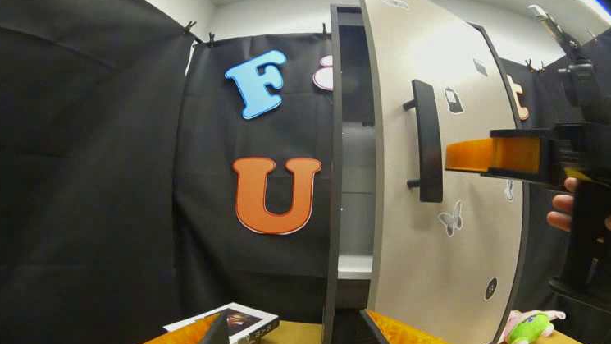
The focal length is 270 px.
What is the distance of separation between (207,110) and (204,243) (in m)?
0.592

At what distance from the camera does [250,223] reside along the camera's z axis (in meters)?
0.839

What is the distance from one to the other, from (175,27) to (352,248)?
4.150 feet

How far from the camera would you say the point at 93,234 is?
0.580m

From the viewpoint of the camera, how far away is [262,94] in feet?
3.325

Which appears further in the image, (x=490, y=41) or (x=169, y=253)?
(x=169, y=253)

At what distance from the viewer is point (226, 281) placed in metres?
0.823

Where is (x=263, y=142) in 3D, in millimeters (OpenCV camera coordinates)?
(-149, -122, 932)

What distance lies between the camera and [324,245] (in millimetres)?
779

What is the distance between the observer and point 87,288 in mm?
512

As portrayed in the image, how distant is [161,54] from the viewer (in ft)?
2.856

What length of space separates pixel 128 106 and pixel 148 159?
23.3 centimetres

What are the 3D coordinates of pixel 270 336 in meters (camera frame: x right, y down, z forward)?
(-0.102, 0.539, 0.621)

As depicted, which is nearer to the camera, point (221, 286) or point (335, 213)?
point (335, 213)

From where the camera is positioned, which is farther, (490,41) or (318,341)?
(318,341)

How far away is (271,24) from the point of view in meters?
1.564

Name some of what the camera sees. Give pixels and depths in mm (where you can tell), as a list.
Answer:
- dark cabinet (344, 190)
- black handle (427, 140)
- book (237, 325): 493 mm

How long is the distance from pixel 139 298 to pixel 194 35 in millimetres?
1324
